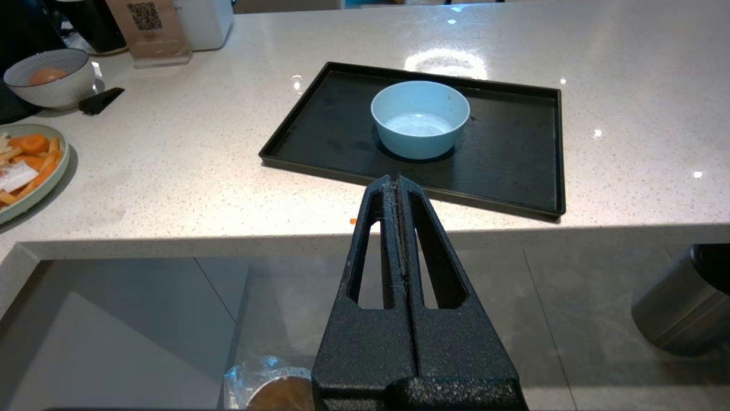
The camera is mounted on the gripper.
depth check: the surface at (x=520, y=343) beyond the surface at (x=627, y=138)?

yes

The surface at (x=185, y=149) — depth? Answer in a sentence.

Along the camera's viewing axis, the surface at (x=185, y=149) is 20.0 inches out.

How much greater is the camera distance to the surface at (x=697, y=51) than to the surface at (x=479, y=125)? Answer in a sentence.

The front-to-back separation from the surface at (x=479, y=125) back to the surface at (x=697, y=51) is 5.8 inches.

camera to the surface at (x=666, y=163) distance pls
Answer in a sentence.

Seen from the camera, the surface at (x=666, y=163) lies at a depth of 18.8 inches.

Please tell me the depth of the surface at (x=398, y=88) as seen from the camera. Answer in a sentence.

The range from the camera to the surface at (x=398, y=88) is 20.3 inches.

Give an estimate of the distance between the surface at (x=666, y=163) and the surface at (x=627, y=138). Answer in a sentence.

As the crow flies, the surface at (x=666, y=163) to the surface at (x=627, y=138) is 2.2 inches.

